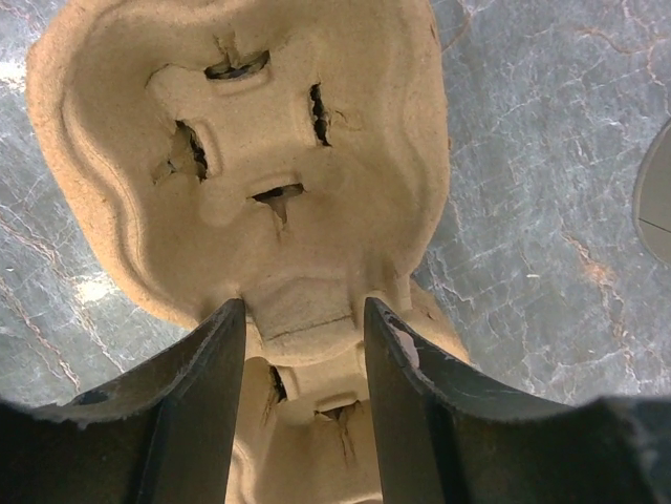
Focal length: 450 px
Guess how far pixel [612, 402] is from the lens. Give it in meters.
The depth is 0.035 meters.
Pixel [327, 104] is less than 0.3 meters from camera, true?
Yes.
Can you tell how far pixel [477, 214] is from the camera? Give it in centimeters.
I'd say 23.3 centimeters.
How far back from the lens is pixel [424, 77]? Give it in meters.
0.119 meters, roughly.
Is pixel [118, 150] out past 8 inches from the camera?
No.
